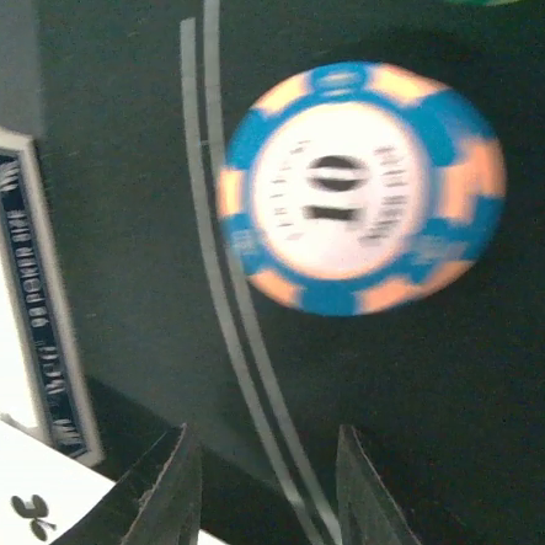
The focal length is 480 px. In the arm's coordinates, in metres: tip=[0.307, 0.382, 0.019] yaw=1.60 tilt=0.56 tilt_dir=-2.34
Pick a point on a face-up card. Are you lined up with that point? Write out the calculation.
Face-up card: at (36, 491)
Spot straight below the gripper: (283, 437)
Error right in the picture ≈ -0.058 m
Error up in the picture ≈ -0.016 m
Picture right, in the arm's axes = (cos(yaw), sin(yaw)) = (cos(1.60), sin(1.60)) = (-0.029, 1.000)
Picture up, in the arm's axes = (-sin(yaw), cos(yaw)) = (-1.000, -0.029)
Move = error right × picture right + error up × picture up = -0.058 × (-0.029, 1.000) + (-0.016) × (-1.000, -0.029) = (0.018, -0.058) m
New position = tip + move = (0.307, 0.382) + (0.018, -0.058) = (0.325, 0.324) m
Distance to move = √(0.018² + (-0.058)²) = 0.061 m
Lined up (within 0.02 m)? 0.061 ≥ 0.02, so no
